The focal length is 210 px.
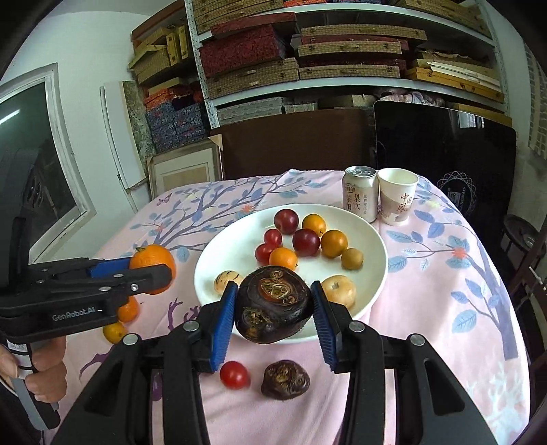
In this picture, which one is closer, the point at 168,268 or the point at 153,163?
the point at 168,268

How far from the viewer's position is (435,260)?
23.1 centimetres

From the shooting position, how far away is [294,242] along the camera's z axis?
291 mm

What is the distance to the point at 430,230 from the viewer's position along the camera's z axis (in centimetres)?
27.8

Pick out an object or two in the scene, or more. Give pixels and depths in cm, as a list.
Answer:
- dark brown wrinkled fruit [272,305]: 10.2 cm
- drink can [361,197]: 31.3 cm

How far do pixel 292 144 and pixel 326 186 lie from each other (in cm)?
67.4

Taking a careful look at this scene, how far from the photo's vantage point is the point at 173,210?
0.538m

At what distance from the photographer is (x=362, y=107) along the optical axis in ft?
2.842

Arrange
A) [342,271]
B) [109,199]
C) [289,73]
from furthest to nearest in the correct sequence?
[109,199]
[289,73]
[342,271]

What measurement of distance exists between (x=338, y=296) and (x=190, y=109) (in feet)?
4.707

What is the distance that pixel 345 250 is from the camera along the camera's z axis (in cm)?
26.3

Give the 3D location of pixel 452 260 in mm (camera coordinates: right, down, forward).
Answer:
(248, 37, 215)

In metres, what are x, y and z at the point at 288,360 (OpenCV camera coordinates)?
(0.012, 0.117, 0.169)

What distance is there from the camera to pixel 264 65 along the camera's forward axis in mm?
834

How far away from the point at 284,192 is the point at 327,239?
0.792ft

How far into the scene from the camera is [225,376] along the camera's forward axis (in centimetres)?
15.8

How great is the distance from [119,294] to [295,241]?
0.232 m

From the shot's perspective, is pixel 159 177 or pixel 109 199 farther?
pixel 159 177
